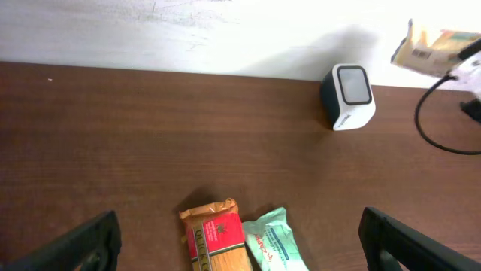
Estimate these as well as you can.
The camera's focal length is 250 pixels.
Should the TCP slide left or right to align with the green packet?
Answer: right
Determine the vertical component, in the gripper camera image, of the green packet's offset from the gripper's pointing line. (in centimetres) Leave out the unit. Count down as positive.
Answer: +21.8
Depth estimate for the green packet, please. (in centimetres) Leave out the unit.
Answer: 36.5
